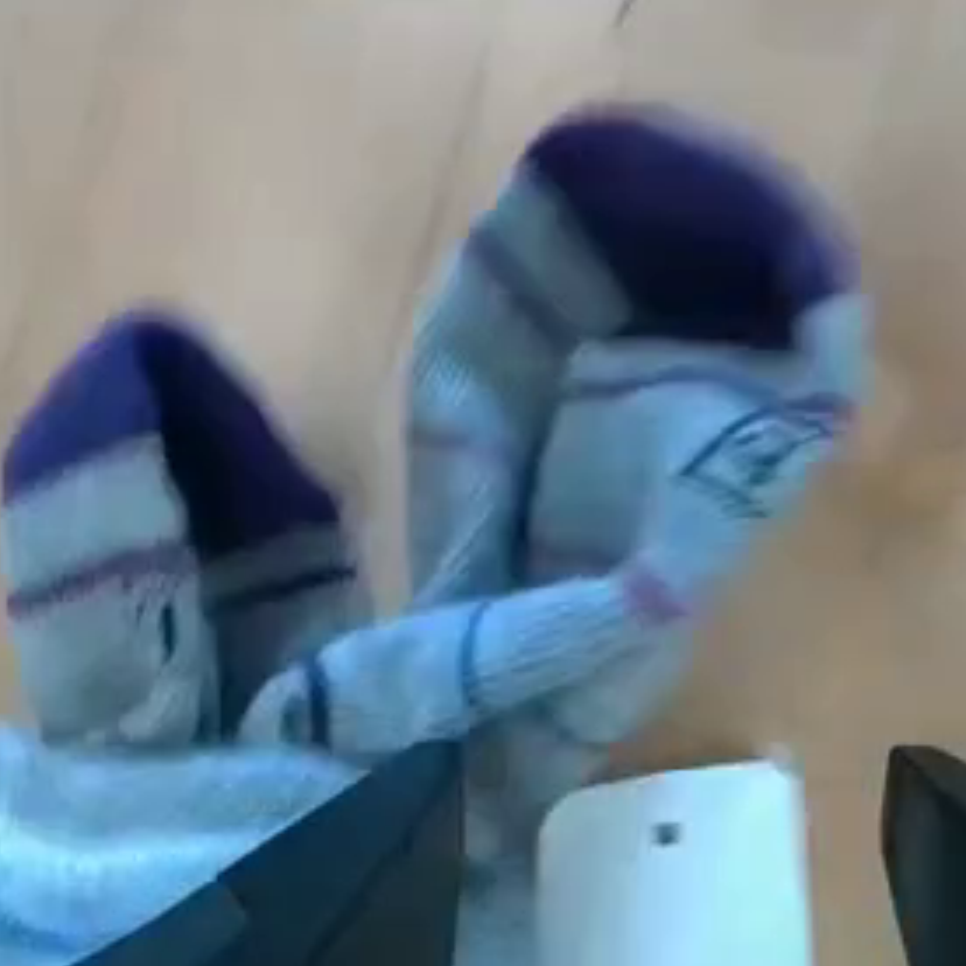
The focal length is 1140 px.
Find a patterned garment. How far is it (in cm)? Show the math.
Location: (638, 362)
Opposite edges: (4, 463), (657, 707)
Span in pixels = √((657 - 4)² + (707 - 463)²) = 697 px
Real span ≈ 7.1 cm
Depth = focal length · real span / span in pixels = 1140 · 7.1 / 697 = 11.6 cm
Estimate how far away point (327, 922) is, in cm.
6.9
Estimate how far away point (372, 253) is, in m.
0.154
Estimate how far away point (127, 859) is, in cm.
10.4
